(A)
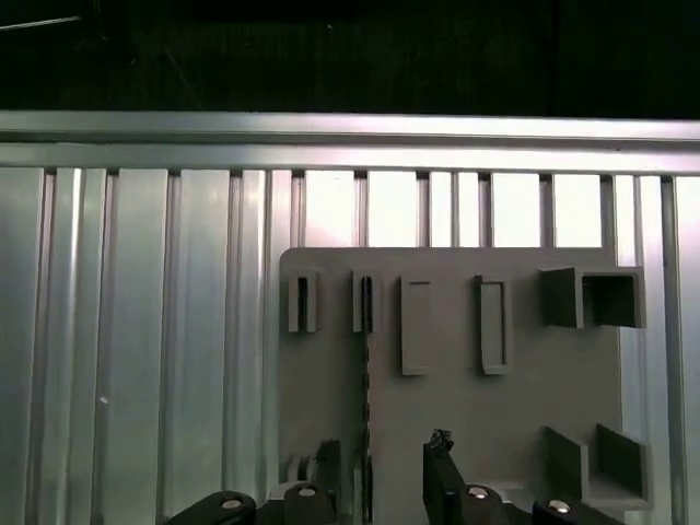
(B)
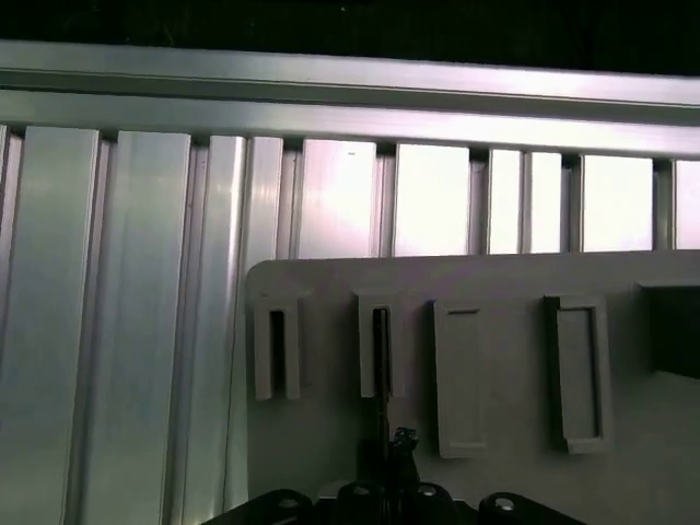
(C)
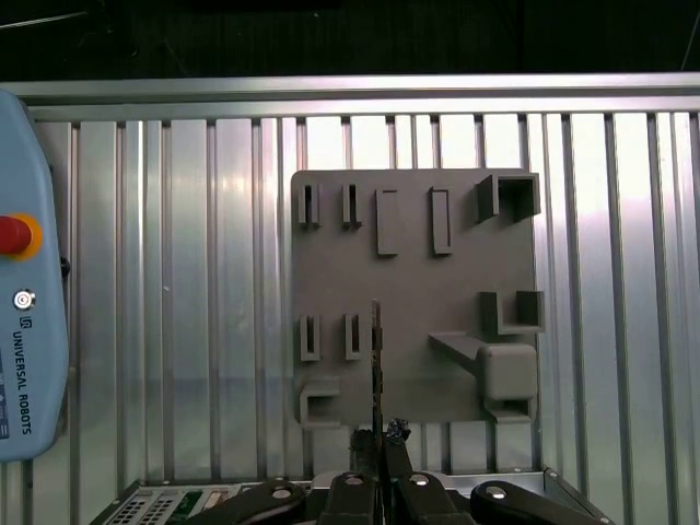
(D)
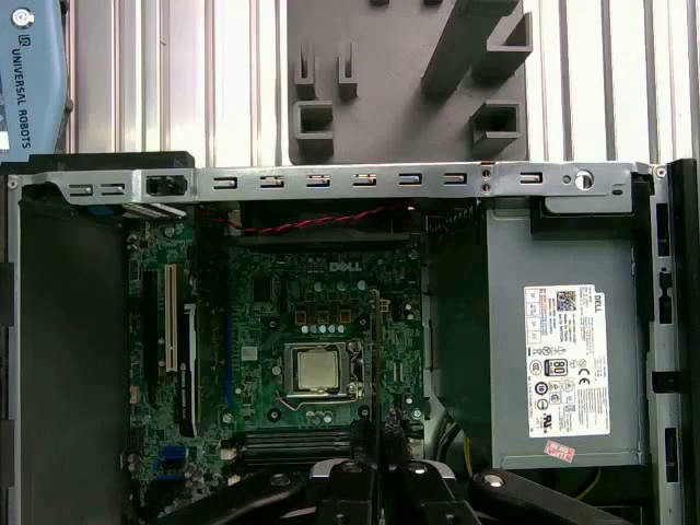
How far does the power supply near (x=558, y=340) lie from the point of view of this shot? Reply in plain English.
I'd say 22.6cm.
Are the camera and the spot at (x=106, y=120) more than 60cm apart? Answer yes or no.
No
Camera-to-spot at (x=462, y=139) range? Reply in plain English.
About 30.7cm from the camera.
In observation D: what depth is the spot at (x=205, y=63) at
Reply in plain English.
Approximately 37.9cm.
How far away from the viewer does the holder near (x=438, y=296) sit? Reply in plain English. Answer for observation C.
Estimated at 37.1cm.
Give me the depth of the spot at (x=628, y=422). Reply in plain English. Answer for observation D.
Approximately 22.1cm.
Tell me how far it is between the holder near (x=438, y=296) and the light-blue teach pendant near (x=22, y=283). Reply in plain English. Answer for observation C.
Approximately 33.3cm.
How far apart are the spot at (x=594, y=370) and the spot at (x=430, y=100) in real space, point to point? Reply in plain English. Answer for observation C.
27.8cm or so.
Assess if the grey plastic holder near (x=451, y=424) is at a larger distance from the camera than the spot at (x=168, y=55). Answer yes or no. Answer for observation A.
No
